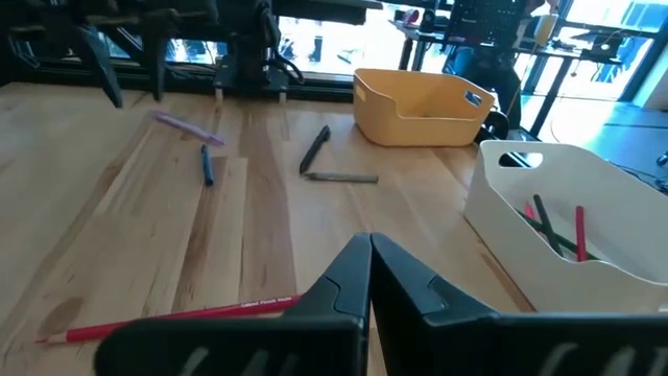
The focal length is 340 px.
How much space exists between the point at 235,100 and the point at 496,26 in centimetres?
217.6

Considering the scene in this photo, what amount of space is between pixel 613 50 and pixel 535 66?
41.32 inches

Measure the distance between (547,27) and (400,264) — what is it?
3016mm

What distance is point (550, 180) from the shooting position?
38.4cm

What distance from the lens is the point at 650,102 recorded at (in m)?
4.157

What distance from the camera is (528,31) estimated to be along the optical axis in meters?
2.364

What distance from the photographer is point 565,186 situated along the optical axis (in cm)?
38.0

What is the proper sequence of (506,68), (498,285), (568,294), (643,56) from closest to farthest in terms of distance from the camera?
1. (568,294)
2. (498,285)
3. (506,68)
4. (643,56)

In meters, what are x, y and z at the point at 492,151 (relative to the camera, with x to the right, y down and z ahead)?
(0.158, -0.039, 0.353)

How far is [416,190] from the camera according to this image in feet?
1.321

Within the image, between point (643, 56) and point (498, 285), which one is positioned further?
point (643, 56)

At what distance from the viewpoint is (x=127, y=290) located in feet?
0.777

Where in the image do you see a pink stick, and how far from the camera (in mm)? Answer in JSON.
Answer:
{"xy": [189, 128], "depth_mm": 451}

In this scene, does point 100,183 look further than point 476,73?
No

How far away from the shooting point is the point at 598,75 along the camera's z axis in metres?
3.870

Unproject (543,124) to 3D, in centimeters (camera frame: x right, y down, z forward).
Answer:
(191.9, -60.9, 318.7)

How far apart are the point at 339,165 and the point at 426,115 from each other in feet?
0.854

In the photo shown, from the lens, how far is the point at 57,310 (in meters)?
0.217
